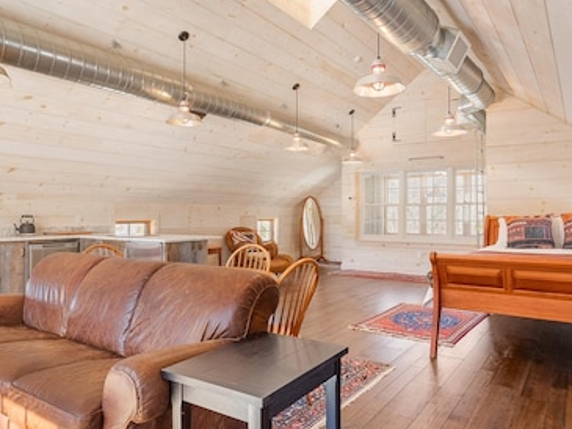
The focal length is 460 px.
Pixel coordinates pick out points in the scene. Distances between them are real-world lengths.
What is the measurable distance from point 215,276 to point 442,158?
6405mm

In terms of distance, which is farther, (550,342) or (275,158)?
(275,158)

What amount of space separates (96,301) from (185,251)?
9.88 ft

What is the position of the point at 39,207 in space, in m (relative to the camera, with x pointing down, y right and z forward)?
(-0.08, -3.13, 5.72)

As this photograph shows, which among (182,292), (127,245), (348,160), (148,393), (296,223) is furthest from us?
(296,223)

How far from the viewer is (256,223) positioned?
929 centimetres

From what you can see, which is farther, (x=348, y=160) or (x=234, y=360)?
(x=348, y=160)

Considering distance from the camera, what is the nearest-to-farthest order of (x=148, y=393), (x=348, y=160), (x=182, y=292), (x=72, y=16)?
1. (x=148, y=393)
2. (x=182, y=292)
3. (x=72, y=16)
4. (x=348, y=160)

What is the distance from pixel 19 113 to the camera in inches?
169

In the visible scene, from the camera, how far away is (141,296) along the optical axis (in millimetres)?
2346

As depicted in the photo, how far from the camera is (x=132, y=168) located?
6.03 metres

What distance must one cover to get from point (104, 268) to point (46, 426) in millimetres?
1132

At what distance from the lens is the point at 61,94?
14.2 ft

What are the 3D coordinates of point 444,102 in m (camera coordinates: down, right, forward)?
(-1.77, 2.51, 7.45)

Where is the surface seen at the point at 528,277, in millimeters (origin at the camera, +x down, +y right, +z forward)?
(468, 1766, 3355)

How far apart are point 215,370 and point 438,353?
2688 millimetres

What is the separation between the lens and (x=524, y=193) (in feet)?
18.8

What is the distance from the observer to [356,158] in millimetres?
6882

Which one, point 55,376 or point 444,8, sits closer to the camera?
point 55,376

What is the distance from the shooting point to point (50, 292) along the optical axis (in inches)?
108

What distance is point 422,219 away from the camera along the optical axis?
26.5 ft

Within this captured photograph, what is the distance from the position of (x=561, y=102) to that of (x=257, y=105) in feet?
10.4

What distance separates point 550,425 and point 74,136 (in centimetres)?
488
